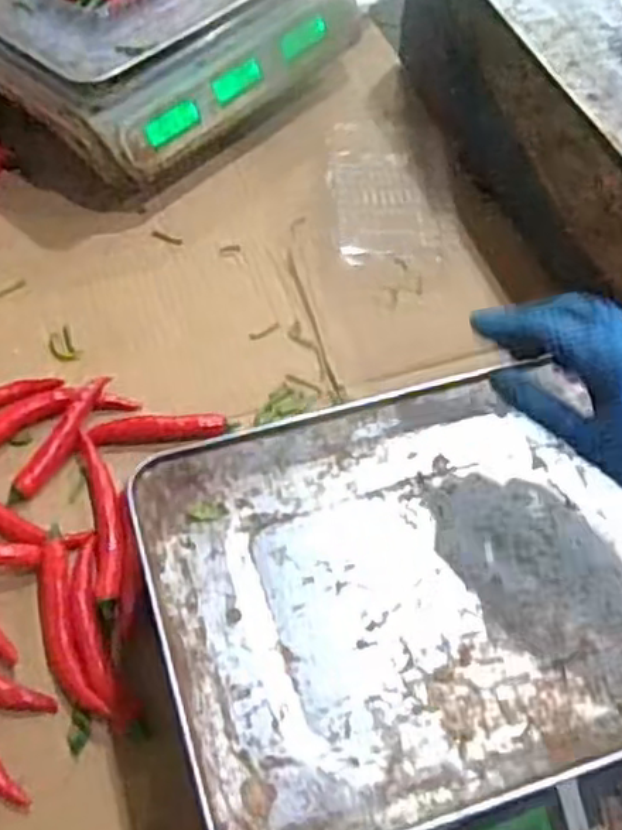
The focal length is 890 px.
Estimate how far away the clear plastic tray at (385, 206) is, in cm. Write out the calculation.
Opposite edges: (360, 123), (360, 269)
Real span ≈ 13.1 cm
Apparent span = 269 - 123 = 146 px
Distance from the camera = focal length · real span / apparent span = 890 · 13.1 / 146 = 79.9 cm
